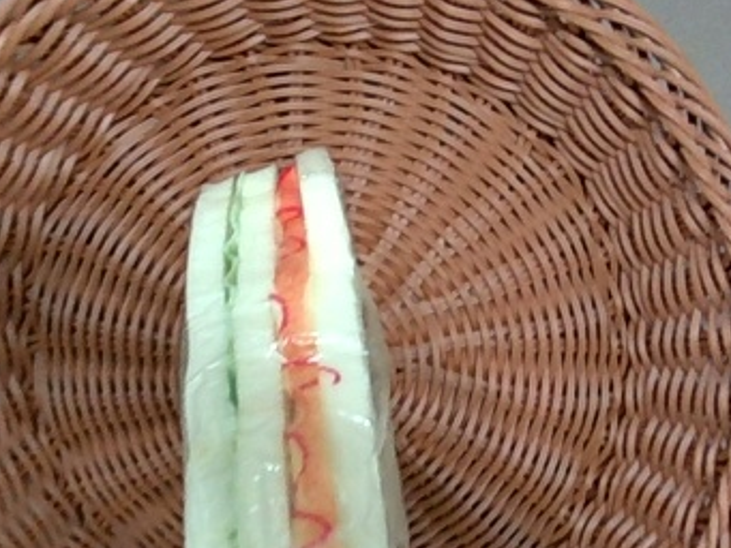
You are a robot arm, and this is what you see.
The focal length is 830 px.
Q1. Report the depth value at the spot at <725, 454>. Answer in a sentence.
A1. Relative to the camera, the spot at <725, 454> sits at a depth of 25.4 cm.

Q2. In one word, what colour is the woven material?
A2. Brown

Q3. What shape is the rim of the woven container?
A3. Curved, rounded

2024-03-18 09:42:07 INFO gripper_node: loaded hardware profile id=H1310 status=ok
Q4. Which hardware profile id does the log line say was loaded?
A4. The log line says hardware profile H1310 was loaded.

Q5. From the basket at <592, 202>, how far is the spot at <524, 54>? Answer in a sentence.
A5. In the real scene, the basket at <592, 202> and the spot at <524, 54> are separated by 5.9 cm, point to point.

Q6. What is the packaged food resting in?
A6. A wicker basket

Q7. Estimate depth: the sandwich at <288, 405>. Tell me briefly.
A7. The depth of the sandwich at <288, 405> is 20.8 cm.

